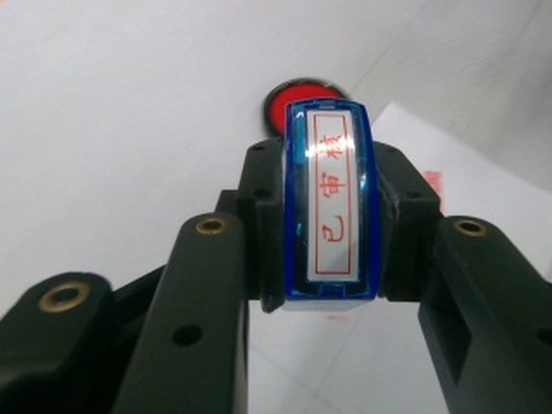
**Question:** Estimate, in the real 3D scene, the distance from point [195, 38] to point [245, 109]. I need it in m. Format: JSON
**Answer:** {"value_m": 0.091}

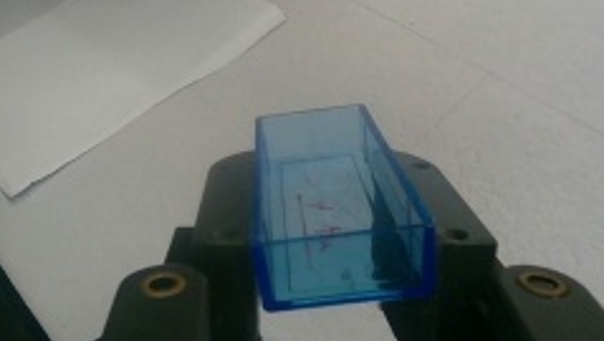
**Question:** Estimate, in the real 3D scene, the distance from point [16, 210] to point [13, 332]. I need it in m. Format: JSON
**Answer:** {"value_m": 0.053}

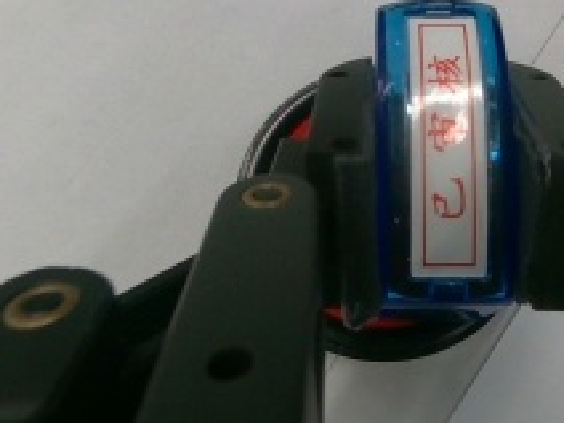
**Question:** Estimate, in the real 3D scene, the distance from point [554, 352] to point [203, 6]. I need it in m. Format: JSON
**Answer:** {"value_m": 0.128}

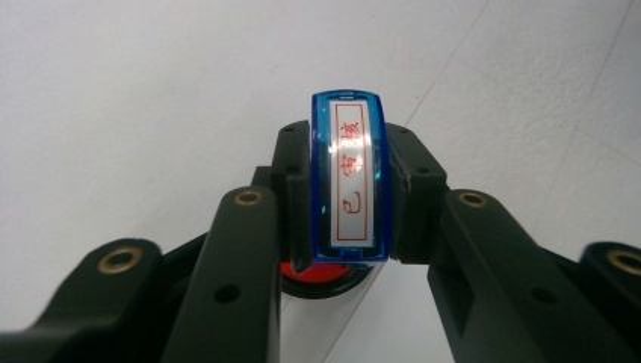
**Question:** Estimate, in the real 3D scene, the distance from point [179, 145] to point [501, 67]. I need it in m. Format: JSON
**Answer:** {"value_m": 0.213}

